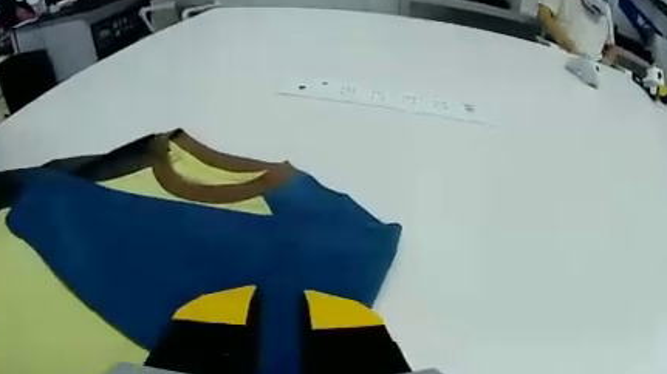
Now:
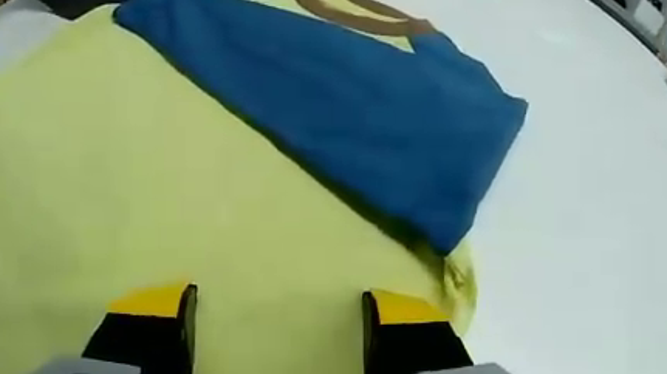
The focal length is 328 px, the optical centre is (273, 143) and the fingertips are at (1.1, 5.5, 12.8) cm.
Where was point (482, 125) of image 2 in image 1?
[345, 279]
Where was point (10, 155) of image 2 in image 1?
out of view
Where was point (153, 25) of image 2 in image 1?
[37, 232]
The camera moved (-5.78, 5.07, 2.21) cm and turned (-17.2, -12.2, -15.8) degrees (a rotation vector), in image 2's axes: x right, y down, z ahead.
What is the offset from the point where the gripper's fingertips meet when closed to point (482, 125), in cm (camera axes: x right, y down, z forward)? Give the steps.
Match in image 1: (345, 279)
Lens distortion: too large to triangulate
Depth ~ 17.0 cm
Right of the camera ~ 12.7 cm
Down from the camera ~ -1.0 cm
Offset = (right, down, depth) - fingertips = (12.7, -1.0, 17.0) - (1.1, 5.5, 12.8) = (11.6, -6.5, 4.2) cm
Would closing now pinch that exact spot? no
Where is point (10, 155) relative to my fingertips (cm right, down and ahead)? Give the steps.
Match in image 1: out of view, so can't triangulate
Depth ~ 15.7 cm
Right of the camera ~ -16.6 cm
Down from the camera ~ 0.8 cm
Offset = (right, down, depth) - fingertips = (-16.6, 0.8, 15.7) - (1.1, 5.5, 12.8) = (-17.7, -4.7, 2.9) cm
Would closing now pinch that exact spot? no
